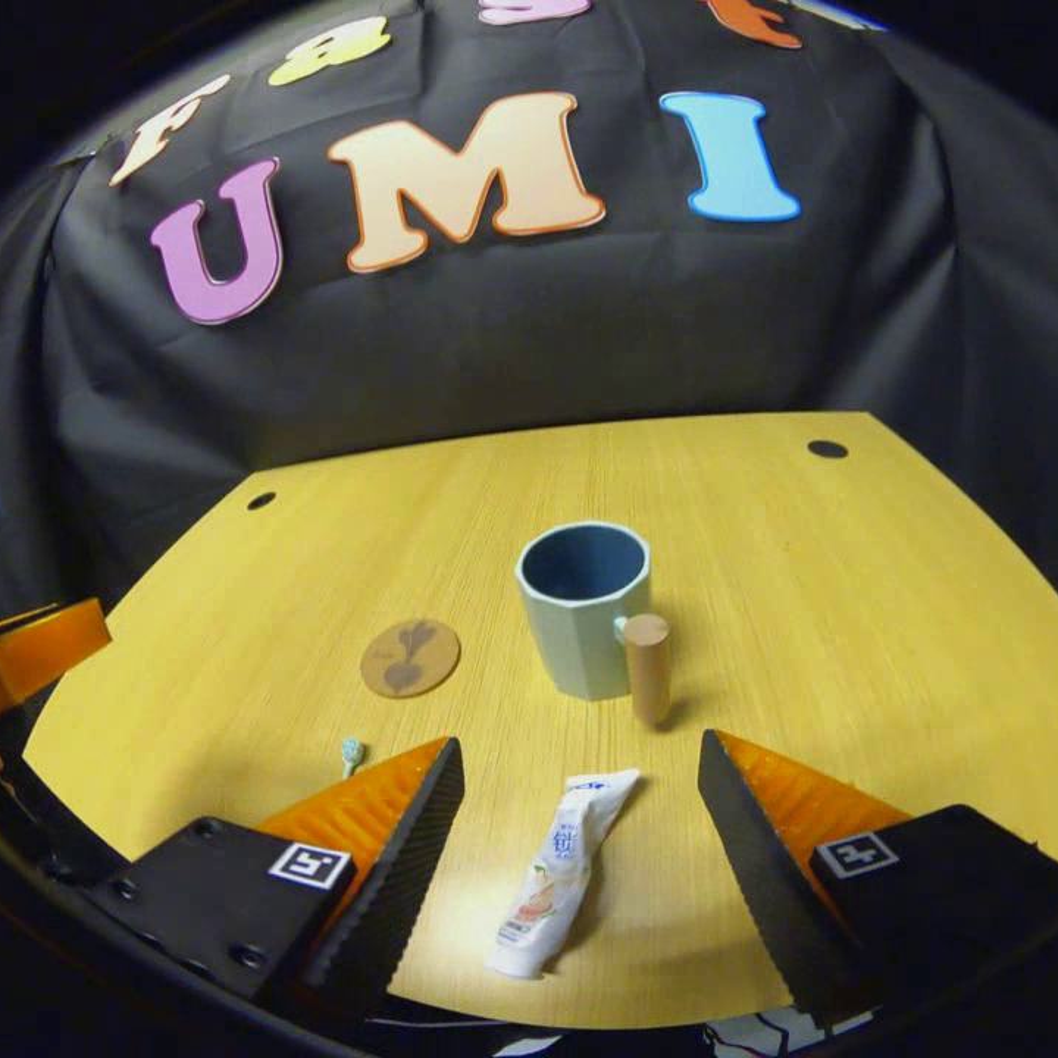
Advising a photographer using on-camera flash on two matching objects: which risks being underexposed, the white toothpaste tube or the pale blue cup? the pale blue cup
Sweeping your gaze up the frame from its lower edge, which would you notice first, the white toothpaste tube or the wooden handle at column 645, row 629? the white toothpaste tube
